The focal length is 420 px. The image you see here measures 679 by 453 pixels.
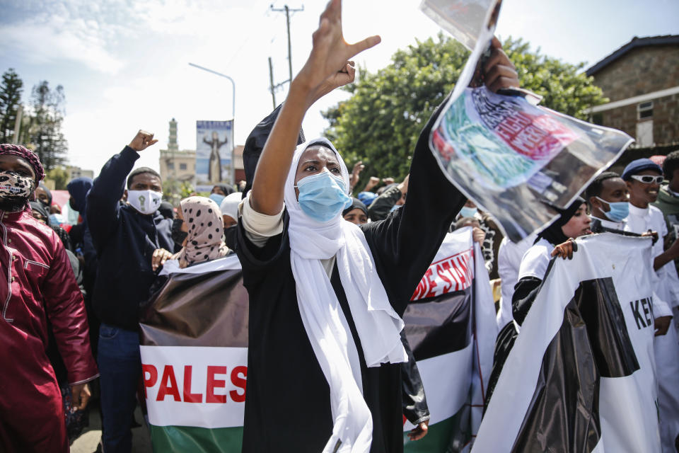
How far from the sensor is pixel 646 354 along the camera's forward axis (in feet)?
8.50

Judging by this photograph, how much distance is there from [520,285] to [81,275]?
3.33 meters

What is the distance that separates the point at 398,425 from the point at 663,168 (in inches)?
171

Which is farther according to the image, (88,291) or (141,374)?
(88,291)

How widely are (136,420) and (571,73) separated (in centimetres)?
2093

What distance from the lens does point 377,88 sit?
17.5m

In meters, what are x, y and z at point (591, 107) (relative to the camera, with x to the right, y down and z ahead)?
(13.18, -6.19, 21.80)

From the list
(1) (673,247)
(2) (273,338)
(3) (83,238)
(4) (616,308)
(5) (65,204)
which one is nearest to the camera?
(2) (273,338)

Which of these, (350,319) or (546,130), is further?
(350,319)

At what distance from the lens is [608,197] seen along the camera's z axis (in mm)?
3424

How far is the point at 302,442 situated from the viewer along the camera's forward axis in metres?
1.41

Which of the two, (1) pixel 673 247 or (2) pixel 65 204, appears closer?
(1) pixel 673 247

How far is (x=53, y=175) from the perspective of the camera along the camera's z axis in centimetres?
3784

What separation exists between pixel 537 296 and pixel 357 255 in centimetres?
143

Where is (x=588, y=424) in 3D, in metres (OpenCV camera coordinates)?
(1.36, 1.08, 2.27)

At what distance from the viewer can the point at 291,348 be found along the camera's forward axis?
146 centimetres

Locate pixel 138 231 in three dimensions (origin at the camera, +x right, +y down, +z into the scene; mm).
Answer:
(-1415, 32, 2943)

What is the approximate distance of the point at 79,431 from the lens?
2838mm

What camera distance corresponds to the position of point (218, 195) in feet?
21.3

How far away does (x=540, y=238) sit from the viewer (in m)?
2.86

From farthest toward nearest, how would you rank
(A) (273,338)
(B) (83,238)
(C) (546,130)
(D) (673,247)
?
(B) (83,238)
(D) (673,247)
(A) (273,338)
(C) (546,130)

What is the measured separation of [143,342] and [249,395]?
142 cm

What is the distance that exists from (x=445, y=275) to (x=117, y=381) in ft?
7.92
